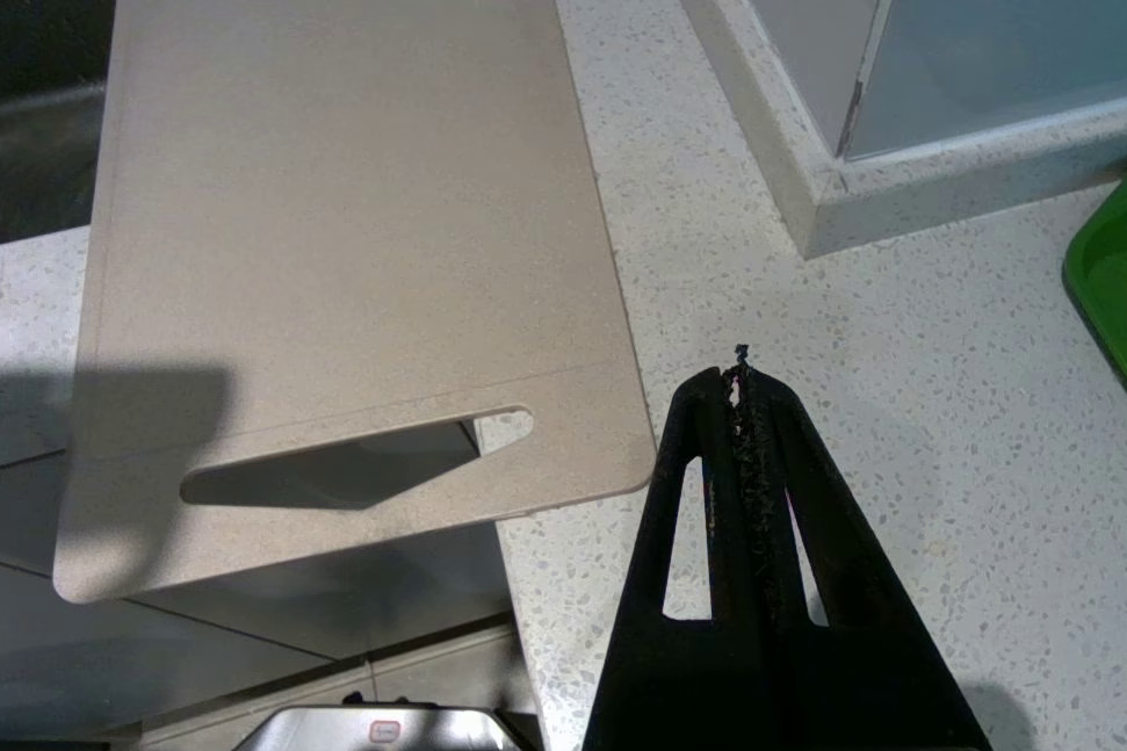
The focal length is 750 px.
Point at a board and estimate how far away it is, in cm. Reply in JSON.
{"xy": [346, 267], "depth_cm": 34.6}
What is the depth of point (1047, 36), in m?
0.290
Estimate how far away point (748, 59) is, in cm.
36.3
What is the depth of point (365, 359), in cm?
32.4
